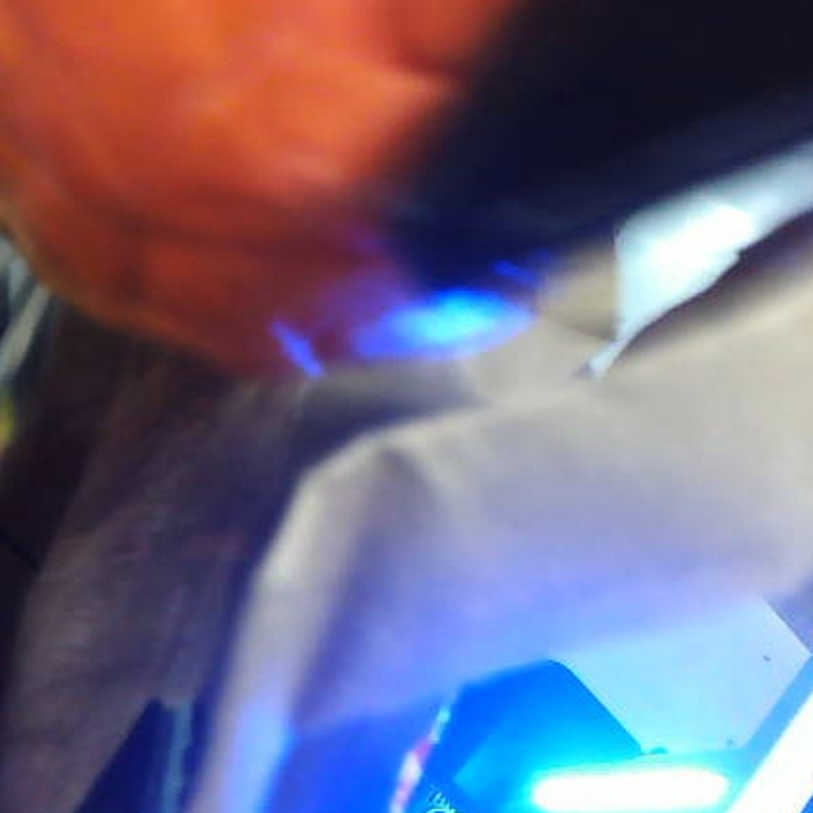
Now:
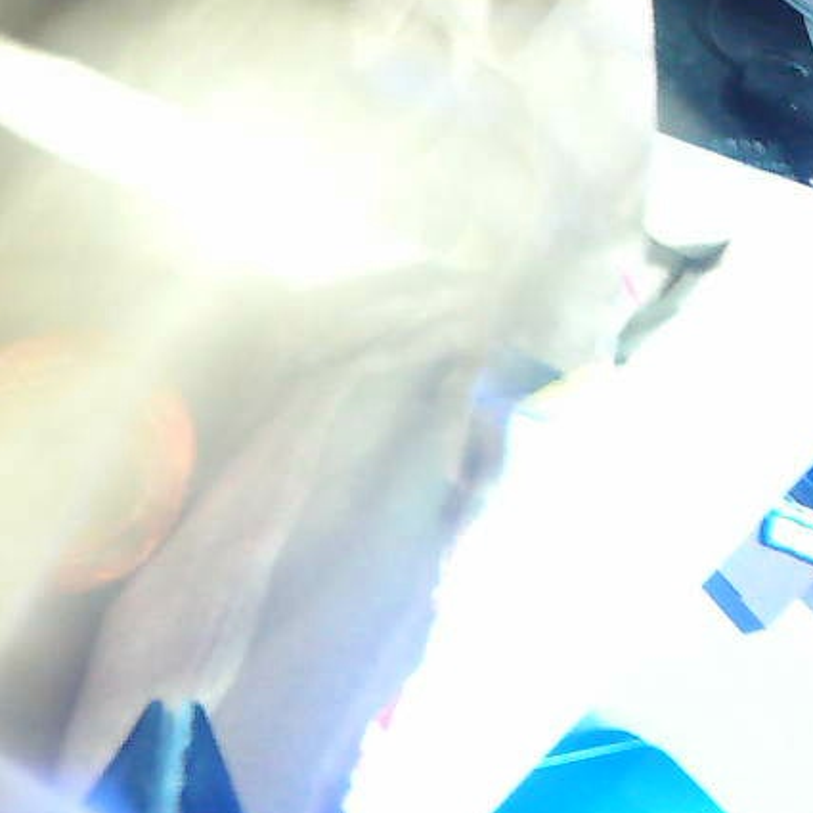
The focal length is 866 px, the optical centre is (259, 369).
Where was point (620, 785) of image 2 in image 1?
[524, 698]
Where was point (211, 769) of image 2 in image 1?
on the gripper
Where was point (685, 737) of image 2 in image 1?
[587, 654]
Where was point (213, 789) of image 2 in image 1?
on the gripper
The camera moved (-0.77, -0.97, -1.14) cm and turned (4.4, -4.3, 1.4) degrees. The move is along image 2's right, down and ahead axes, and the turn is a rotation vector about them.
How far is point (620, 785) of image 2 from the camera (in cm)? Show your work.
Same point in image 1: (524, 698)
Lens distortion: small
Without the rotation = (524, 698) rotated by (-4.4, 4.3, -1.4) degrees = (617, 779)
Disparity in y = 779 − 785 = -6 px, too small to triangulate
Estimated depth ≈ 97.6 cm
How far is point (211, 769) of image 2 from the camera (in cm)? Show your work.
Same point in image 1: it moves with the camera, so can't triangulate
Estimated depth ≈ 8.3 cm
